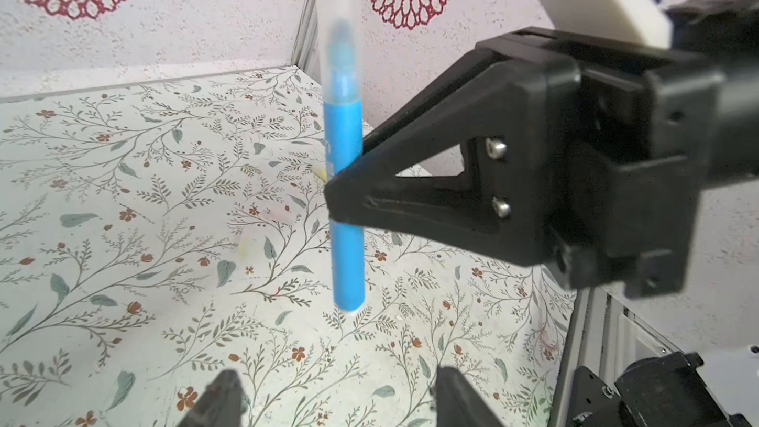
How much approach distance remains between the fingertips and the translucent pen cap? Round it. Approximately 3 inches.
